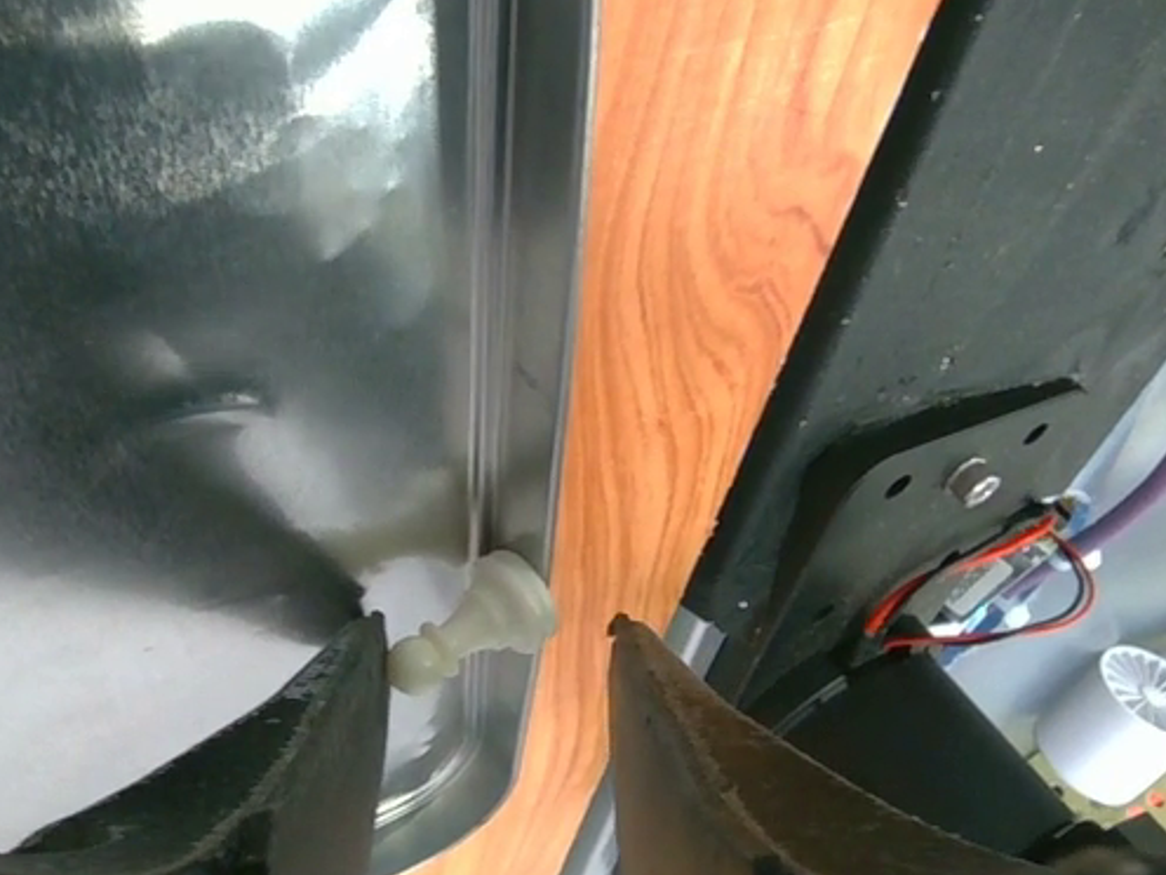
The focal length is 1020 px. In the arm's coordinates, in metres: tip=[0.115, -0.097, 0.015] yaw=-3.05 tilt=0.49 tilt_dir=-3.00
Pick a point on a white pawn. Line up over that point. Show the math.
White pawn: at (506, 617)
Where the gripper would land: (497, 634)
Gap right in the image ~ 0.001 m
Gap up in the image ~ 0.004 m
Image right, in the arm's axes = (cos(yaw), sin(yaw)) = (cos(-3.05), sin(-3.05)) = (-0.996, -0.091)
Image up, in the arm's axes = (-sin(yaw), cos(yaw)) = (0.091, -0.996)
Move = gap right * image right + gap up * image up = 0.001 * (-0.996, -0.091) + 0.004 * (0.091, -0.996) = (-0.001, -0.004) m
Goal = tip + move = (0.115, -0.097) + (-0.001, -0.004) = (0.114, -0.101) m
Length of the move = sqrt((-0.001)**2 + (-0.004)**2) = 0.004 m
Lined up before moving (within 0.02 m)? 0.004 < 0.02, so yes
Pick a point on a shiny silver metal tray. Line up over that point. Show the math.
Shiny silver metal tray: at (36, 248)
Where the gripper would land: (497, 634)
Gap right in the image ~ -0.039 m
Gap up in the image ~ 0.074 m
Image right, in the arm's axes = (cos(yaw), sin(yaw)) = (cos(-3.05), sin(-3.05)) = (-0.996, -0.091)
Image up, in the arm's axes = (-sin(yaw), cos(yaw)) = (0.091, -0.996)
Move = gap right * image right + gap up * image up = -0.039 * (-0.996, -0.091) + 0.074 * (0.091, -0.996) = (0.046, -0.070) m
Goal = tip + move = (0.115, -0.097) + (0.046, -0.070) = (0.161, -0.167) m
Length of the move = sqrt(0.046**2 + (-0.070)**2) = 0.084 m
Lined up before moving (within 0.02 m)? 0.084 >= 0.02, so no
